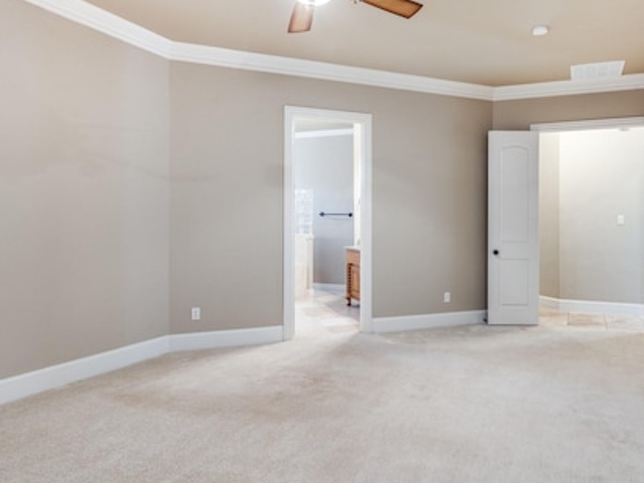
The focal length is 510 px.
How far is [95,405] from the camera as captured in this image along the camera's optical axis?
3.49 metres

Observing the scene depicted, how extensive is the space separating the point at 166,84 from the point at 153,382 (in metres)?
2.62

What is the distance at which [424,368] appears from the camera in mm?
4072

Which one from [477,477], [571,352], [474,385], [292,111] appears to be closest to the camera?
[477,477]

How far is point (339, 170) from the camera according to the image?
9281mm

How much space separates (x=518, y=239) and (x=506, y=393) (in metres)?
2.72

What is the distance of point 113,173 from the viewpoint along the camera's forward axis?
4364mm

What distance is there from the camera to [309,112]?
5273mm

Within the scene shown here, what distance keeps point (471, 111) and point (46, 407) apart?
4.94 meters

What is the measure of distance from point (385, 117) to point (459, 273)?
196 cm

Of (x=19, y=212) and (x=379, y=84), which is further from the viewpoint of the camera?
(x=379, y=84)

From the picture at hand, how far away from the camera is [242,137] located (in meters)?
5.05

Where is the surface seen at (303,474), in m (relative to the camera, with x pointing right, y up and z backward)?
(-0.08, -1.09, -2.39)

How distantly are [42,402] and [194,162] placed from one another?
232 centimetres

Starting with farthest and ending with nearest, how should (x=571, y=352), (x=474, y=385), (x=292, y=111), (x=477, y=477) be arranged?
(x=292, y=111) → (x=571, y=352) → (x=474, y=385) → (x=477, y=477)

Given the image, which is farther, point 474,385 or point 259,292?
point 259,292

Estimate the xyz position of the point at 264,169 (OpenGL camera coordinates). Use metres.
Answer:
(-0.54, 0.71, -5.11)

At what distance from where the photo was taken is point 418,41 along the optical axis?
442cm

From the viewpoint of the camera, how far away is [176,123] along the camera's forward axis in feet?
16.0

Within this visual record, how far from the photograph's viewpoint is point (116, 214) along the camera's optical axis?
4387 millimetres

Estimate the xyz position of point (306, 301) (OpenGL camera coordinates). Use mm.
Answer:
(-211, -933, -7939)

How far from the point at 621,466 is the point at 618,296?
473 cm

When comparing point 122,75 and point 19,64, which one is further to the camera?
point 122,75
